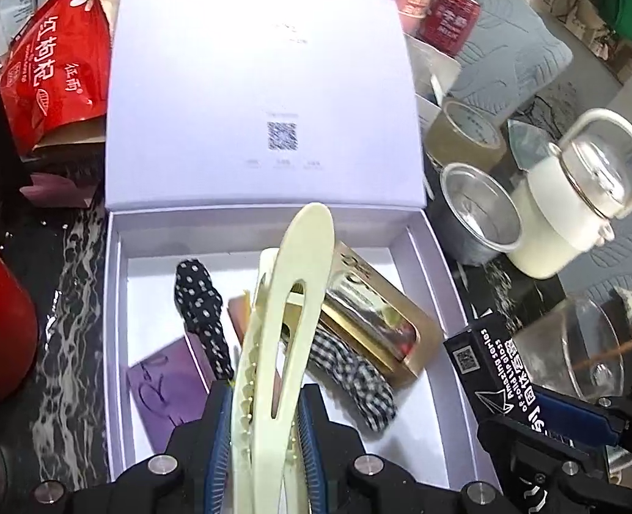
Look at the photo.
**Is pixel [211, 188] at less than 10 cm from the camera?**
No

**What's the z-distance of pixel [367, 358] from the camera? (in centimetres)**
About 23.5 cm

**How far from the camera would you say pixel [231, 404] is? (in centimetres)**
About 10.7 cm

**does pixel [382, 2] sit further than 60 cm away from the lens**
No

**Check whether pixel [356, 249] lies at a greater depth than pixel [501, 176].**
No

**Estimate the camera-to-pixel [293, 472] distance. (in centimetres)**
About 9.8 cm

